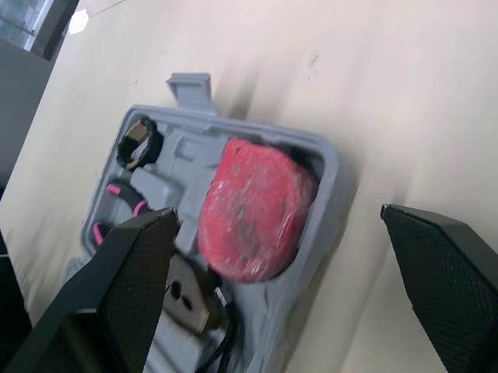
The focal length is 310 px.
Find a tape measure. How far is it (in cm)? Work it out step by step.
Position in the image: (253, 209)
Edges: (232, 279), (276, 148)
Span in the image = √((276 - 232)² + (279 - 148)²) = 138 px
Real span ≈ 5.7 cm
Depth = focal length × real span / span in the image = 310 × 5.7 / 138 = 12.8 cm
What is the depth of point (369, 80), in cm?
12.5
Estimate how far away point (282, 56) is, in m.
0.163
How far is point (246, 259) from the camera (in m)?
0.125
